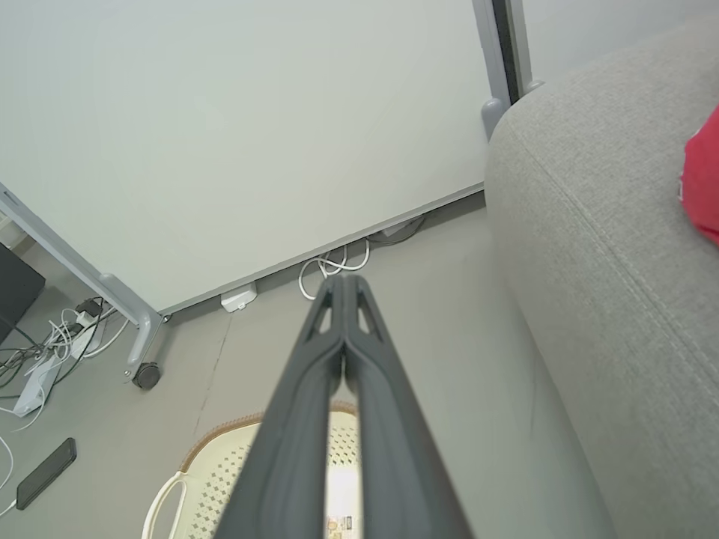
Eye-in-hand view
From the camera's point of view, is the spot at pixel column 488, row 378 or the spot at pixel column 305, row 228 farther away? The spot at pixel column 305, row 228, I'd say.
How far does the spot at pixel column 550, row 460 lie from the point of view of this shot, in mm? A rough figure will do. The camera is 453 millimetres from the spot at pixel column 550, row 460.
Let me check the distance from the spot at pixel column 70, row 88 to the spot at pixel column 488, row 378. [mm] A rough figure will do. Estimated: 846 millimetres.
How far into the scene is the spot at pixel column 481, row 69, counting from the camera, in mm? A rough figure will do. Maybe 632 millimetres.
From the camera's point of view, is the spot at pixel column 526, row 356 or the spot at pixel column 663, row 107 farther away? The spot at pixel column 526, row 356, I'd say.
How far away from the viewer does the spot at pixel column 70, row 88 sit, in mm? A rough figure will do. 598 millimetres, roughly.
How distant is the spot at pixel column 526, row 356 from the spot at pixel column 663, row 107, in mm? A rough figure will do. The distance is about 385 millimetres.
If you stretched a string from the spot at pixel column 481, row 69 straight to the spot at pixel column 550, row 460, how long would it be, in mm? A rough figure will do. 611 millimetres or so.
